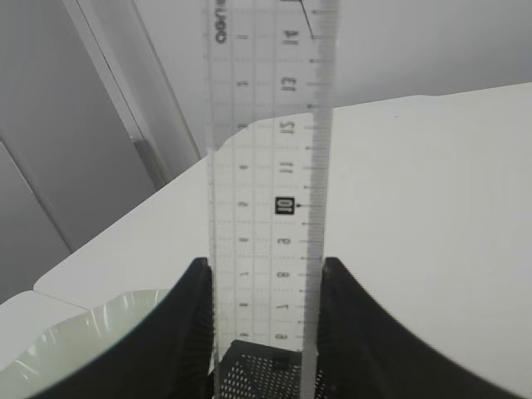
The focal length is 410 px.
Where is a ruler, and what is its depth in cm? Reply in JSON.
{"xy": [270, 49], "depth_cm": 9.2}
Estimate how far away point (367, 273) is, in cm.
37.1
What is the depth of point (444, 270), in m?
0.341
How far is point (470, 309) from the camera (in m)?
0.297
